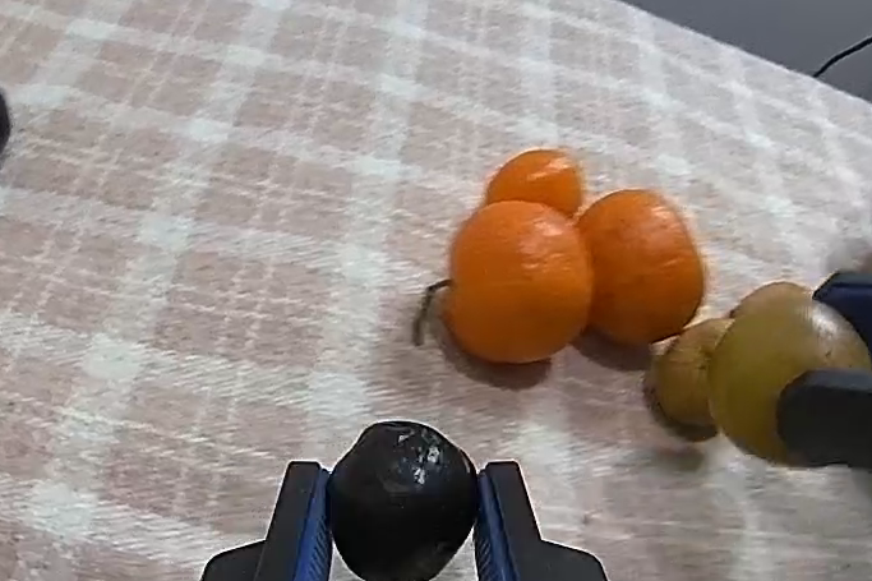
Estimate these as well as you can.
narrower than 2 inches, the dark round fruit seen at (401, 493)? Yes
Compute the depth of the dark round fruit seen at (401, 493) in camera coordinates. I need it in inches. 4
